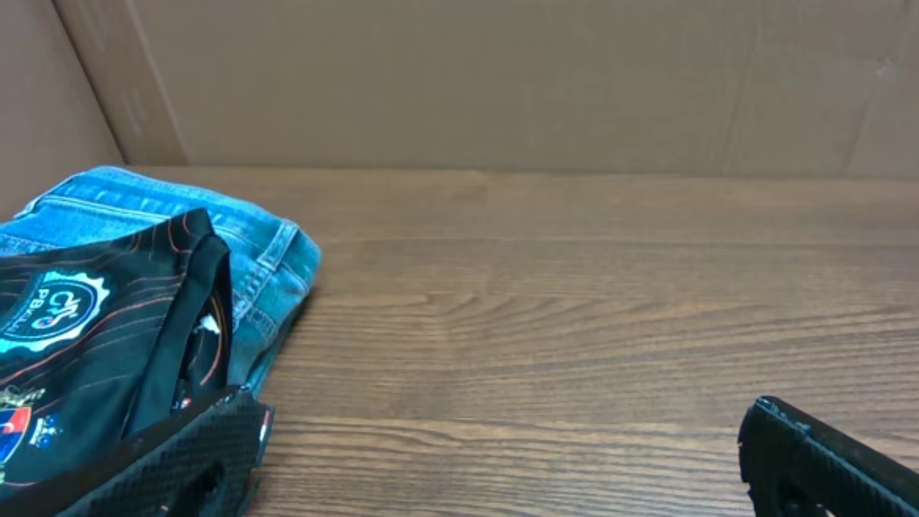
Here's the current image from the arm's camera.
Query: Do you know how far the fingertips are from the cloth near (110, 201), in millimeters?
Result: Right now, the cloth near (110, 201) is 357 mm from the gripper tips.
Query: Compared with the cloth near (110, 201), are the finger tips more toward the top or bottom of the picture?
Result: The finger tips are closer to the bottom edge than the cloth near (110, 201).
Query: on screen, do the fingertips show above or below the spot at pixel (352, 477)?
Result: The fingertips appear above the spot at pixel (352, 477) in the photo.
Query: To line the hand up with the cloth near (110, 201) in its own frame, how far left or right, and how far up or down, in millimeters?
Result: The in-plane displacement from the gripper axis to the cloth near (110, 201) amounts to 260 mm to the left and 55 mm down.
